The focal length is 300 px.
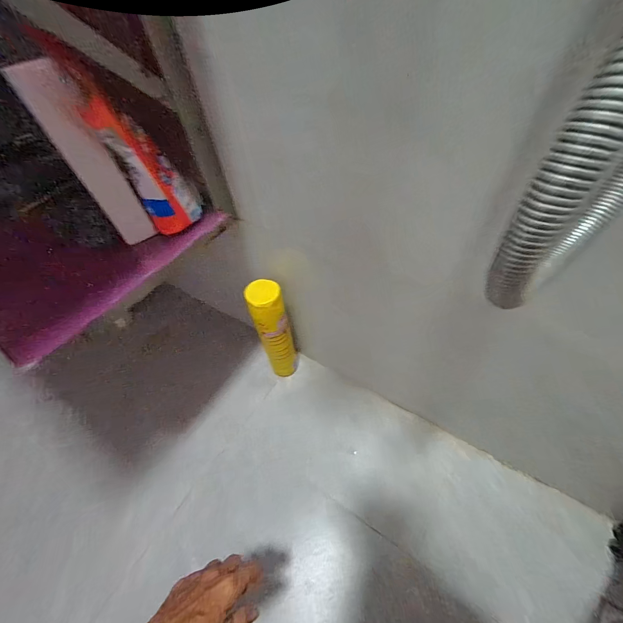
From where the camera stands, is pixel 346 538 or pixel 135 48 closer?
pixel 135 48

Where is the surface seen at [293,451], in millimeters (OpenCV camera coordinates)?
(-38, 289, 619)

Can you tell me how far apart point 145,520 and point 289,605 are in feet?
0.999

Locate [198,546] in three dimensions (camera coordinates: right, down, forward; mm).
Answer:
(-207, 432, 550)

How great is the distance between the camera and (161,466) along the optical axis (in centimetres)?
63.2

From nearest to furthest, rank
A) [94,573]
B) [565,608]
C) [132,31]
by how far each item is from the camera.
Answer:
[132,31] < [565,608] < [94,573]

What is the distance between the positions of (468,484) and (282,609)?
38.5 centimetres

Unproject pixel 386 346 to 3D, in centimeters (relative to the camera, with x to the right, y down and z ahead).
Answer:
(16.5, 7.7, 66.1)

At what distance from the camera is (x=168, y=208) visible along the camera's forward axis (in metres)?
0.380

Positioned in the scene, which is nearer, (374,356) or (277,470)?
(277,470)

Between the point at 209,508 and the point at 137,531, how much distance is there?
0.432ft

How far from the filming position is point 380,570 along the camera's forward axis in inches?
19.78

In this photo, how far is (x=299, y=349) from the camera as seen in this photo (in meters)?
0.715

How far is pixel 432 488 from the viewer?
569 mm

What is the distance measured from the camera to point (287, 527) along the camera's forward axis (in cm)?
54.8

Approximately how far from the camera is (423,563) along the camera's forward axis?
0.503 m

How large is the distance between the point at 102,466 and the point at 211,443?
8.60 inches

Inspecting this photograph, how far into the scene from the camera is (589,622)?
44.4cm

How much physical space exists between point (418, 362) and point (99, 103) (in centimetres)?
63.6

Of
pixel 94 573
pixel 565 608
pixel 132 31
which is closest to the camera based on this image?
pixel 132 31

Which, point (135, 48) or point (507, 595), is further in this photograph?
point (507, 595)

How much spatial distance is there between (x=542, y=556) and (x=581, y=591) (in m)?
0.057

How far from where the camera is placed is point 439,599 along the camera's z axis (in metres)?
0.473
